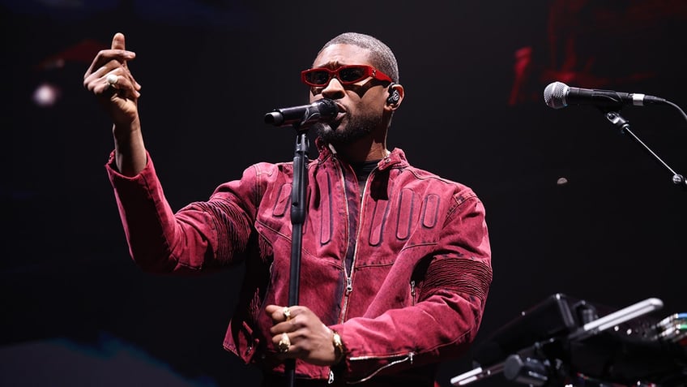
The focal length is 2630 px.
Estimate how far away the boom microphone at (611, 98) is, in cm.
525.2
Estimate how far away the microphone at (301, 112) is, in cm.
490.9
